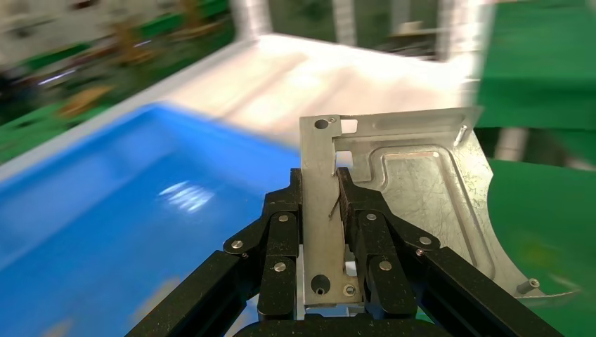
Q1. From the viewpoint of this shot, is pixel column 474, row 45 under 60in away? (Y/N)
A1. Y

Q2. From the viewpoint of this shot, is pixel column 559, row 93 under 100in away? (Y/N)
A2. Y

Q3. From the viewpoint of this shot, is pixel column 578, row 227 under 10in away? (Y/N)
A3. N

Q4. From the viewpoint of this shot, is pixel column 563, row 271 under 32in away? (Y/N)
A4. Y

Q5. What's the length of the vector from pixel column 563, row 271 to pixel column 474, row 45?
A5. approx. 50cm

